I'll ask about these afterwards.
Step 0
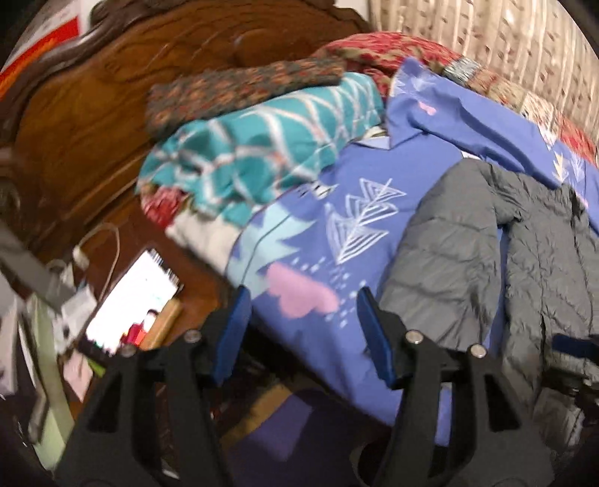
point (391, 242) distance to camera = 292 millimeters
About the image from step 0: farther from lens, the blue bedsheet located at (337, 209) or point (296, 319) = the blue bedsheet located at (337, 209)
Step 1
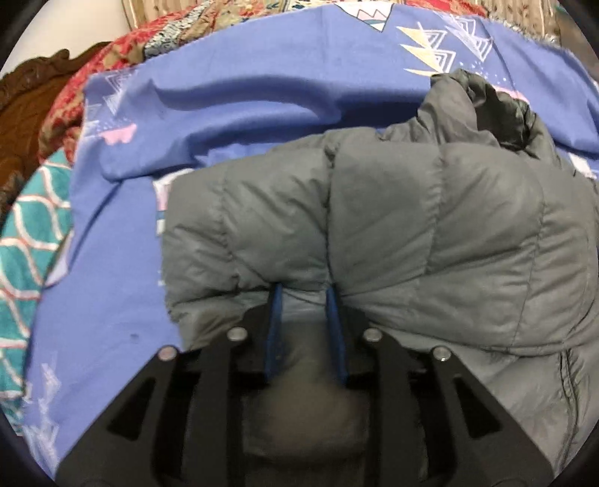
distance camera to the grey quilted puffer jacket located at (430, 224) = 86 millimeters
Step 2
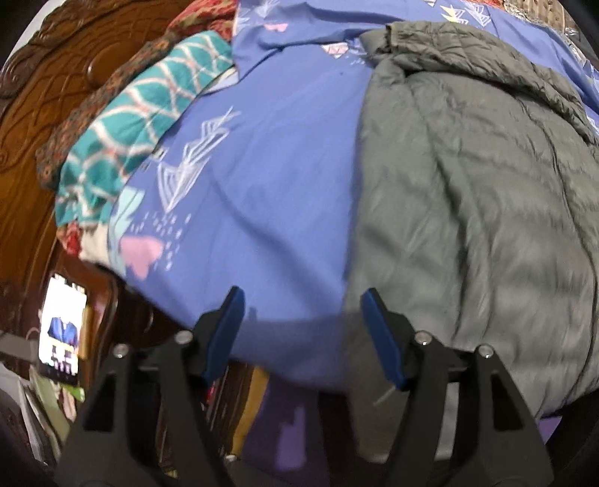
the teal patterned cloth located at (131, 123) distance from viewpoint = 258 millimeters
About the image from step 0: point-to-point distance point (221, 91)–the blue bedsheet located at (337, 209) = 353 millimeters
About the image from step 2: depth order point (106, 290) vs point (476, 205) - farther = point (106, 290)
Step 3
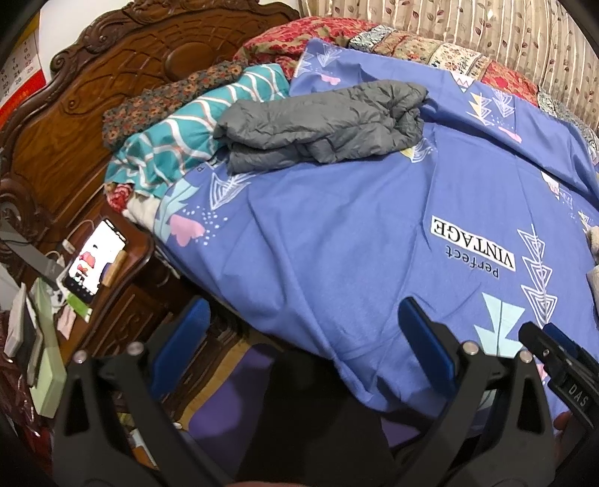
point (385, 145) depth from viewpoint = 401 millimeters
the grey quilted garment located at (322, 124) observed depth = 388 millimeters
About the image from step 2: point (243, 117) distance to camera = 301 millimeters
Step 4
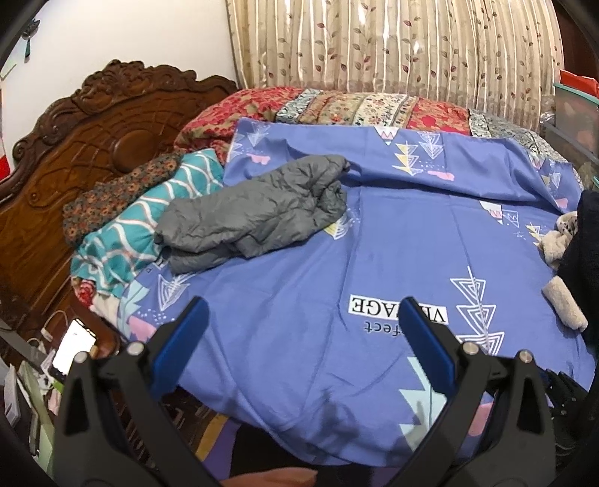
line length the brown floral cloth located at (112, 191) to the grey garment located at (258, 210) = 505 millimeters
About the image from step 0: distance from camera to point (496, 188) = 293 millimeters
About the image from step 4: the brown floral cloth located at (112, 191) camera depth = 524 millimeters
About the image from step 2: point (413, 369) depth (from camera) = 62 millimeters
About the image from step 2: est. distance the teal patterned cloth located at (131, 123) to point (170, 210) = 189 millimeters
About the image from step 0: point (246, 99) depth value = 377 millimeters
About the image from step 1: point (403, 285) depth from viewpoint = 96 millimeters
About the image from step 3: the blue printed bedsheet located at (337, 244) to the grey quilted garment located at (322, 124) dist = 233 millimeters
